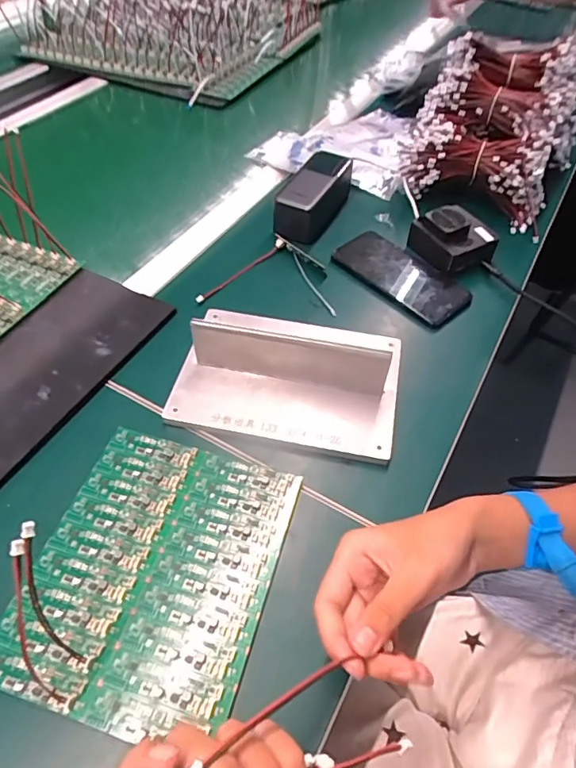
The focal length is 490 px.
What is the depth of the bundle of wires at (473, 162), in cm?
62.7
